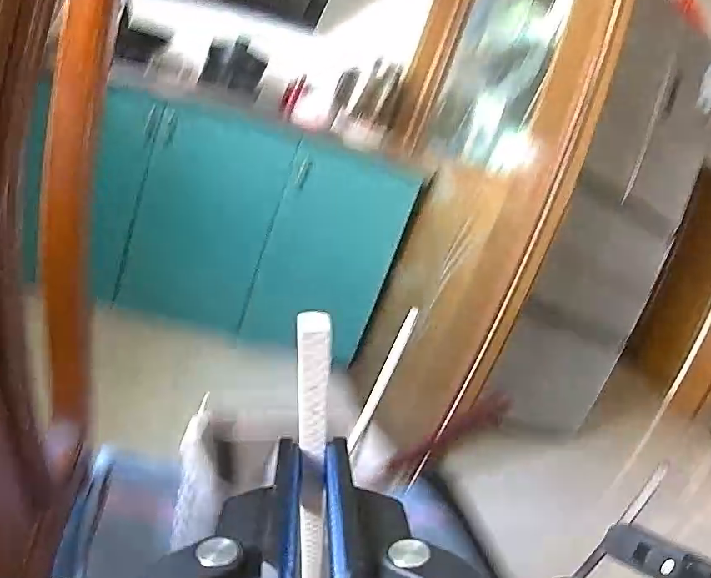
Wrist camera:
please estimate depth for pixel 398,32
1796 millimeters
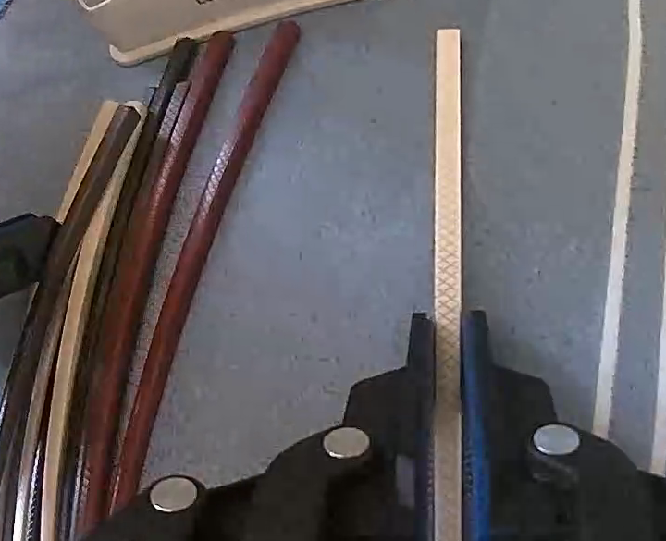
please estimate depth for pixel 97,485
130 millimeters
